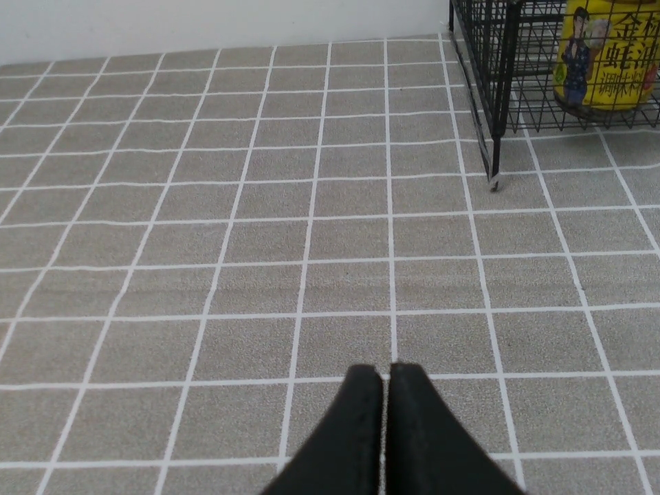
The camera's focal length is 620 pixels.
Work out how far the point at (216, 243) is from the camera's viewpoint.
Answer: 365 mm
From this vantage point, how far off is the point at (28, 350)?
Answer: 316 mm
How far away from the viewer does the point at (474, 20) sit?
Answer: 453 mm
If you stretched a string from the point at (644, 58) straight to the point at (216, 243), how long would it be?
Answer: 257 mm
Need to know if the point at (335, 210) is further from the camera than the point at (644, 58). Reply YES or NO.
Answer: YES
